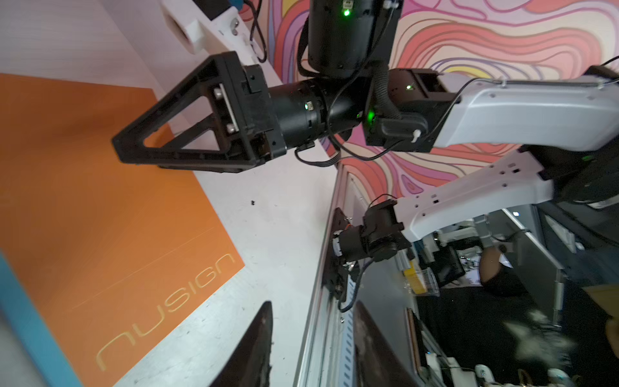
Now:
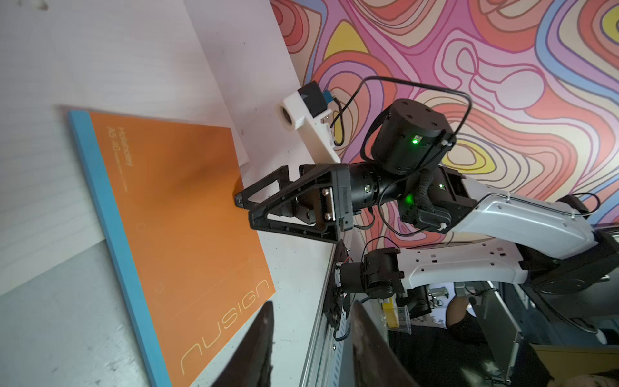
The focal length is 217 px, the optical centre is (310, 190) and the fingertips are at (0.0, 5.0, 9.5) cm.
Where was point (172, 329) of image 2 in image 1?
[78, 319]
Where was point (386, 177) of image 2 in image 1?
[333, 89]
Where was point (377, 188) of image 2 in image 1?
[322, 104]
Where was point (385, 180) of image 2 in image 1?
[333, 93]
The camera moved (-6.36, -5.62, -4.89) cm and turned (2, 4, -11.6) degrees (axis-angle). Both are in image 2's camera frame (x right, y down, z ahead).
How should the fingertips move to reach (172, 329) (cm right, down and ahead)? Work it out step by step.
Match in image 1: (78, 319)
Lens distortion: small
Corrected for the turn = (78, 319) rotated by (-2, -4, 11.6) degrees = (13, 285)
Parallax in x = 13 - 172 = -159 px
Pixels from centre = 13 - 310 = -297 px
Depth = (focal length · move right - pixels from centre · move ahead) / parallax = (217 · (-6.36) - (-297) · (-4.89)) / (-159) = (-1380.12 - 1452.33) / (-159) = -2832.45 / (-159) = 17.8 cm
Right of the camera ≈ -11.4 cm
Down from the camera ≈ 10.7 cm
From the fingertips = (right, down, depth) - fingertips = (-11.4, 10.7, 17.8) - (0.0, 5.0, 9.5) = (-11.4, 5.7, 8.3) cm
Is that point where the fingertips would close? no
